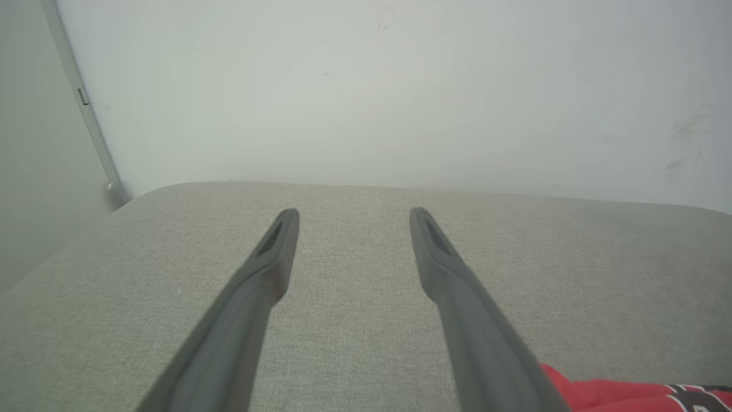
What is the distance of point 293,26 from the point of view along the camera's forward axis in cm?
53.7

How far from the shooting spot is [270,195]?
433 mm

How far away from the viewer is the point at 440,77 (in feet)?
1.89

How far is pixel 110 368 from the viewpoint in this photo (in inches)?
7.64

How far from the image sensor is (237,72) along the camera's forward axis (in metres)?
0.58

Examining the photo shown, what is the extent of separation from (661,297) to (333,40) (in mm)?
615

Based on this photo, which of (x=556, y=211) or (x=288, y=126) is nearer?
(x=556, y=211)

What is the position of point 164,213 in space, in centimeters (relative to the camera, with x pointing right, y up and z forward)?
(-28.3, -2.6, 38.5)

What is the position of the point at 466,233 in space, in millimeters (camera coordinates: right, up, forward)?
(128, -49, 356)

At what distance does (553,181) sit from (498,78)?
299 millimetres

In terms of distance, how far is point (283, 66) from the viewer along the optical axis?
1.875ft

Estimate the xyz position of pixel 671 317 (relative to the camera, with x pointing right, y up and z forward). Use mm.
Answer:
(290, -118, 249)

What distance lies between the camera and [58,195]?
562 millimetres

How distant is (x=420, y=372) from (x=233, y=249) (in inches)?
8.99

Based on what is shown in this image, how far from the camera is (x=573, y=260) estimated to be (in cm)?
31.7

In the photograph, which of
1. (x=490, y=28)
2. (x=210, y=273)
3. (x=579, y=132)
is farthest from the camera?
(x=579, y=132)

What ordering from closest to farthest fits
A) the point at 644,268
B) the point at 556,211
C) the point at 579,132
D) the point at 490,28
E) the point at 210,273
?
1. the point at 210,273
2. the point at 644,268
3. the point at 556,211
4. the point at 490,28
5. the point at 579,132

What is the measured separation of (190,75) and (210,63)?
0.06 metres

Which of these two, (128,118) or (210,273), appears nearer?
(210,273)

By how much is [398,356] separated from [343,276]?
0.308 ft

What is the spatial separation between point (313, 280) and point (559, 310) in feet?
0.76

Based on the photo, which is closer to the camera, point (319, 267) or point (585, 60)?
point (319, 267)

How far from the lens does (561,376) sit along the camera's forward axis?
0.20 metres
